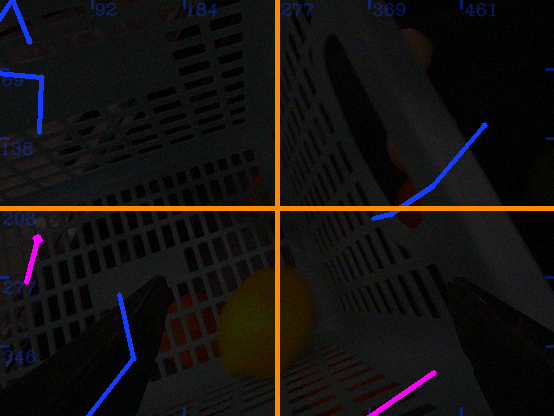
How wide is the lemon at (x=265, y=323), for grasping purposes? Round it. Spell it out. seven centimetres
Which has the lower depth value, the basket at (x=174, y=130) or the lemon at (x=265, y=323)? the lemon
